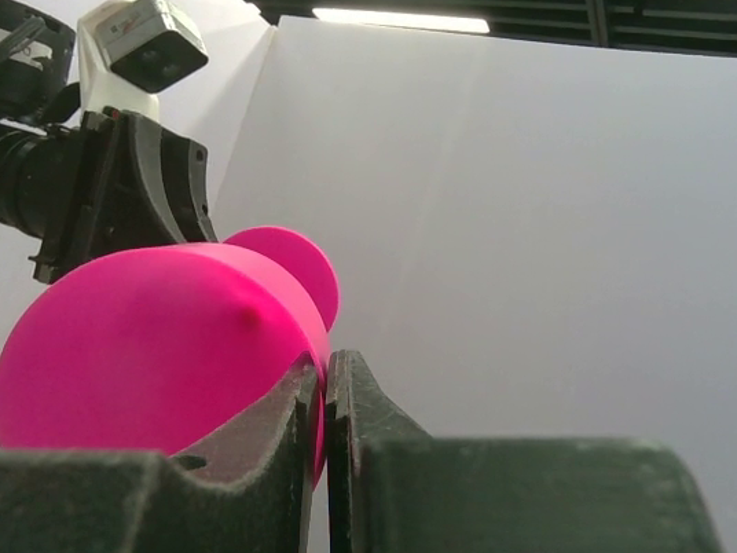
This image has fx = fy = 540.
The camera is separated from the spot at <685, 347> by 62.7 cm.
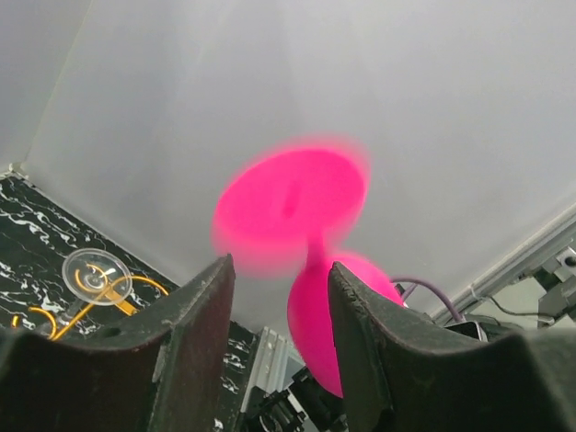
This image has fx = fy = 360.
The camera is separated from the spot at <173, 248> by 90.9 cm.
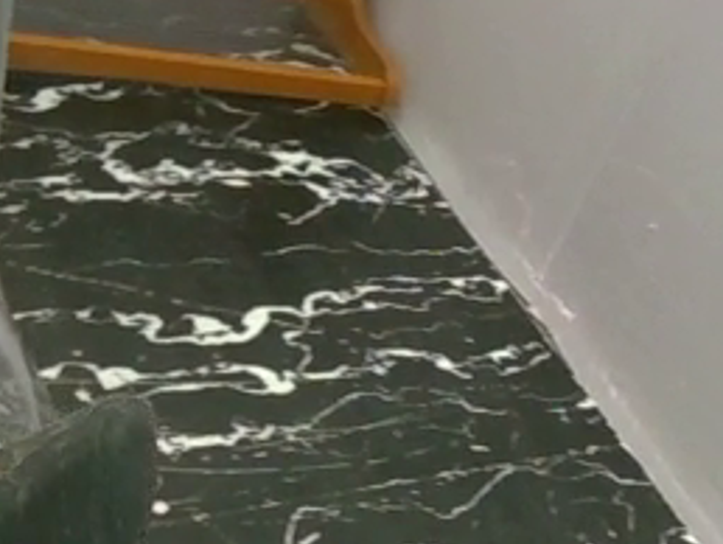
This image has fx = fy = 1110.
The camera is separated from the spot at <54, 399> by 51.9 cm.
